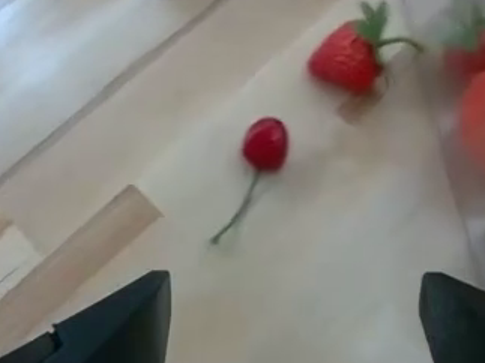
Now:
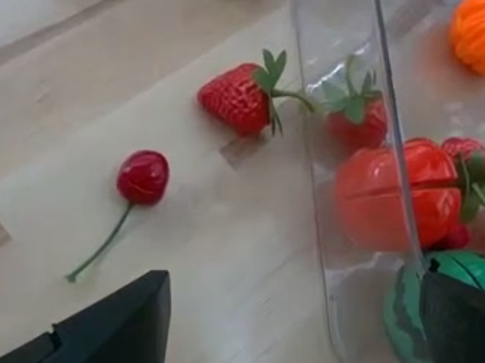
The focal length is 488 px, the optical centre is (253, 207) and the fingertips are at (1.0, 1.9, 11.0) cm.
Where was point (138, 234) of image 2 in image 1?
[270, 197]
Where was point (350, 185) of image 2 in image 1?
[473, 114]
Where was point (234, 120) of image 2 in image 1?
[344, 77]
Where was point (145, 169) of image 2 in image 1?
[264, 135]
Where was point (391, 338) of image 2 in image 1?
out of view
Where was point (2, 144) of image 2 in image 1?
[146, 138]
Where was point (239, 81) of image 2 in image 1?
[342, 38]
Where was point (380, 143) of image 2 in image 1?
out of view
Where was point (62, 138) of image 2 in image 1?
[194, 124]
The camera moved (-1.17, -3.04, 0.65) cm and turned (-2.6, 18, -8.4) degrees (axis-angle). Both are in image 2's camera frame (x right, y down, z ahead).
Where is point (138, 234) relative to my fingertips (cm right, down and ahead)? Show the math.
Same point in image 1: (270, 197)
Lens distortion: small
Corrected for the turn = (270, 197) rotated by (2.6, -18, 8.4) degrees = (117, 165)
Shift in y = 165 - 234 = -69 px
Pixels from centre = 165 - 207 = -42 px
Depth = (focal length * move down - pixels from centre * move ahead) / shift = (488 * (-3.04) - (-42) * 0.65) / (-69) = (-1483.52 - (-27.3)) / (-69) = -1456.22 / (-69) = 21.1 cm
Right of the camera = (x - centre x) * depth / focal length = (138 - 253) * 21.1 / 488 = -5.0 cm
Down from the camera = (y - centre y) * depth / focal length = (234 - 207) * 21.1 / 488 = 1.2 cm
Offset = (right, down, depth) - fingertips = (-5.0, 1.2, 21.1) - (1.0, 1.9, 11.0) = (-6.0, -0.7, 10.1) cm
Would closing now pinch that exact spot? no
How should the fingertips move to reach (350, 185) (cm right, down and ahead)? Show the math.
Same point in image 1: (473, 114)
Lens distortion: small
Corrected for the turn = (473, 114) rotated by (2.6, -18, 8.4) degrees = (320, 120)
Shift in y = 120 - 185 = -65 px
Pixels from centre = 120 - 207 = -87 px
Depth = (focal length * move down - pixels from centre * move ahead) / shift = (488 * (-3.04) - (-87) * 0.65) / (-65) = (-1483.52 - (-56.55)) / (-65) = -1426.97 / (-65) = 22.0 cm
Right of the camera = (x - centre x) * depth / focal length = (350 - 253) * 22.0 / 488 = 4.4 cm
Down from the camera = (y - centre y) * depth / focal length = (185 - 207) * 22.0 / 488 = -1.0 cm
Offset = (right, down, depth) - fingertips = (4.4, -1.0, 22.0) - (1.0, 1.9, 11.0) = (3.4, -2.9, 11.0) cm
Would closing now pinch that exact spot? no
